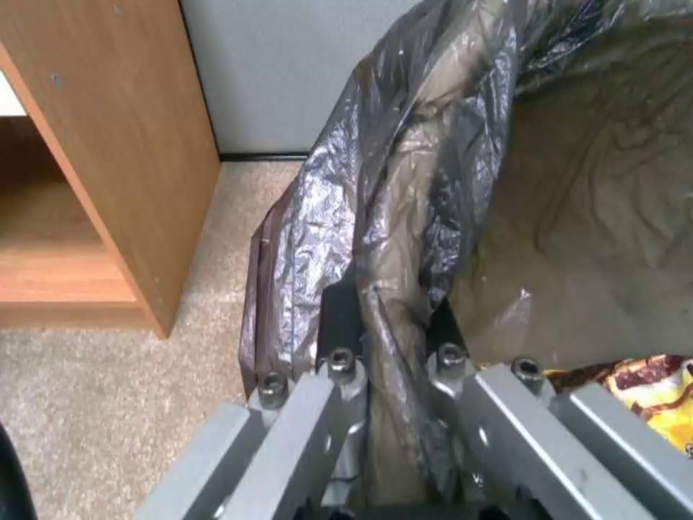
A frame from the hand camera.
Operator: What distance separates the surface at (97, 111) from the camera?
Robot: 15.1 inches.
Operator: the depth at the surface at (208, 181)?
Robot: 26.1 inches.
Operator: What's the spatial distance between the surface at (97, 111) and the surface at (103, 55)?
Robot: 1.9 inches.
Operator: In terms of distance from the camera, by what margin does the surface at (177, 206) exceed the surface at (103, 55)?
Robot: 6.6 inches.
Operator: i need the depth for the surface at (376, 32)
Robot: 23.0 inches.
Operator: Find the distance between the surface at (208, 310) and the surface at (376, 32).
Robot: 17.2 inches.
